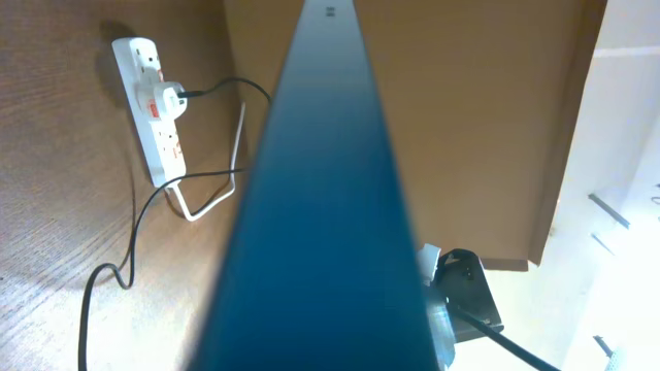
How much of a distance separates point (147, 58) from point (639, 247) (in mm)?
2962

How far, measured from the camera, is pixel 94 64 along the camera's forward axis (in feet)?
1.276

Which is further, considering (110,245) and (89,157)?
(110,245)

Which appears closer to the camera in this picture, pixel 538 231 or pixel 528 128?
pixel 528 128

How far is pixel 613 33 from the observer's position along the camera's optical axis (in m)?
1.797

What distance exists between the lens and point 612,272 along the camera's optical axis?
8.185ft

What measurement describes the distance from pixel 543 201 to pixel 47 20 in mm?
1007

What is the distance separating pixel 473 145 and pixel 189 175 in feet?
2.115

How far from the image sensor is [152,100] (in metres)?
0.426

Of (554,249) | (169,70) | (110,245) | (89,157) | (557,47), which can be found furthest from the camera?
(554,249)

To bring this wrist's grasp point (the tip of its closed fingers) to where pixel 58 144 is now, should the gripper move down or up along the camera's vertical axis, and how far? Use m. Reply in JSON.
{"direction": "up", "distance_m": 0.076}

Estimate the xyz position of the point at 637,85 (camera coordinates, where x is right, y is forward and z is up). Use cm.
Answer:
(181.3, 195.9, 59.7)

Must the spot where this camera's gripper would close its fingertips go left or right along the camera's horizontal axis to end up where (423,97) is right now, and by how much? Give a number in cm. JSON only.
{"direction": "right", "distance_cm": 21.6}

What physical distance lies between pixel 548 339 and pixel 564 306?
15.86 inches

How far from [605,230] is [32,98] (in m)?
3.174

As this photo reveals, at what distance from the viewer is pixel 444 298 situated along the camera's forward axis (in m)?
0.264

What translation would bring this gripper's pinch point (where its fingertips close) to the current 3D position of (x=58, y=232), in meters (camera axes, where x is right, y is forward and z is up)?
(-0.277, 0.243, -0.014)

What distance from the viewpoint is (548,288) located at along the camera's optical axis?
2739 mm

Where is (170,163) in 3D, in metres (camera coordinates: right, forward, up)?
(-0.239, 0.498, 0.034)

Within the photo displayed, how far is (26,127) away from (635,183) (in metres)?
3.038

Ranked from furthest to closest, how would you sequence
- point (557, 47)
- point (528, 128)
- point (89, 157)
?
point (528, 128) → point (557, 47) → point (89, 157)

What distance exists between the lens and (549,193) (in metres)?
0.846

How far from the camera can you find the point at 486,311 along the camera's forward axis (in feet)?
0.846

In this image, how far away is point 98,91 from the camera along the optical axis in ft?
1.290

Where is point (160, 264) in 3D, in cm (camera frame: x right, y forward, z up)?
(-25.9, 50.6, -11.9)

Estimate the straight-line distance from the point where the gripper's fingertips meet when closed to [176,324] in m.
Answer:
0.553

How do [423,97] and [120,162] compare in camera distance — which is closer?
[120,162]
